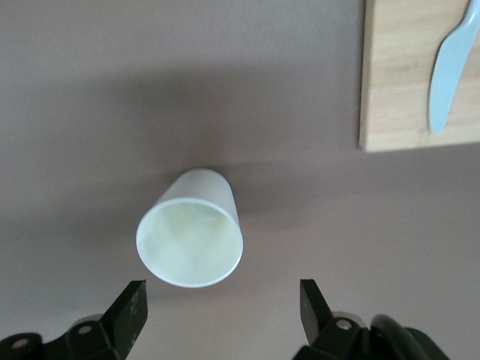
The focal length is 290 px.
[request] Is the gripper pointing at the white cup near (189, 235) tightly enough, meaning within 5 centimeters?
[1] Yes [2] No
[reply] [1] Yes
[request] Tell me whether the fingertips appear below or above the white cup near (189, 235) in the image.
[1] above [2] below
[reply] [2] below
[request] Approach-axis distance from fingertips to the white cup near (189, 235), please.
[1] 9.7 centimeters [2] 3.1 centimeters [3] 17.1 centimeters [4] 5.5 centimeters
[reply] [1] 9.7 centimeters
